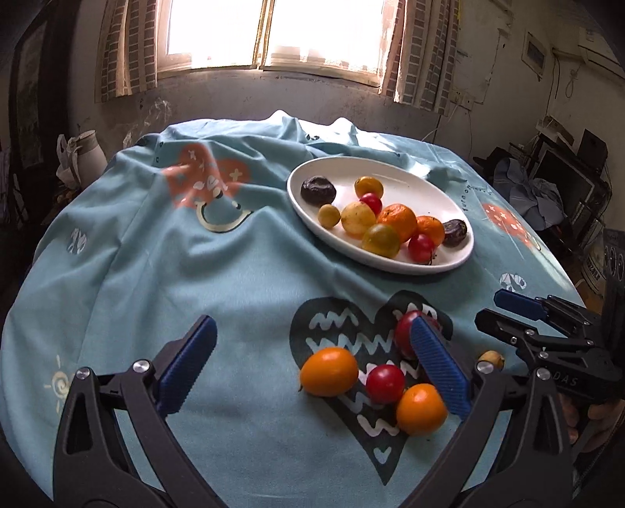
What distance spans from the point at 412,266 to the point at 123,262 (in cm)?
27.5

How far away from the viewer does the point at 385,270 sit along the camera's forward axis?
0.722ft

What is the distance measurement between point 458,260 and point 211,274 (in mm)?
247

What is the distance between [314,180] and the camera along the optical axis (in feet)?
0.979

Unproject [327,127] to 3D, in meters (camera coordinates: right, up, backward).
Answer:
(0.039, 0.311, -0.567)

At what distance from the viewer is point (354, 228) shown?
0.819ft

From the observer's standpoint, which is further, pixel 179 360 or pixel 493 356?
pixel 493 356

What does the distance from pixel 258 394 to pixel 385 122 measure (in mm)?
1196

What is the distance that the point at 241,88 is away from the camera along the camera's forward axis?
845 mm

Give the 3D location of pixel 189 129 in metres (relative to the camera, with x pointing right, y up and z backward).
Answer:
(-0.306, 0.293, -0.485)

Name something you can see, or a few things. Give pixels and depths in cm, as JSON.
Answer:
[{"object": "orange oval fruit", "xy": [329, 371], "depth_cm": 13.5}, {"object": "blue cloth", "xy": [234, 274], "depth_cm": 21.3}, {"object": "bigger red fruit", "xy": [404, 332], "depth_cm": 16.5}, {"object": "small red fruit", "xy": [385, 383], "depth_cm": 13.7}]

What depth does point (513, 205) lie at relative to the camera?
2.564ft

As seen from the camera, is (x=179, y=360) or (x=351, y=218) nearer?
(x=179, y=360)

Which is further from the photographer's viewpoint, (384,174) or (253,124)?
(253,124)

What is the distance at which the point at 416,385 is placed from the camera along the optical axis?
0.135 m

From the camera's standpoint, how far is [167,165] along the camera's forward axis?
306mm

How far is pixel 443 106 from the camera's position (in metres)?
0.808

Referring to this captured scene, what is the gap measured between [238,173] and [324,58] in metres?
0.867
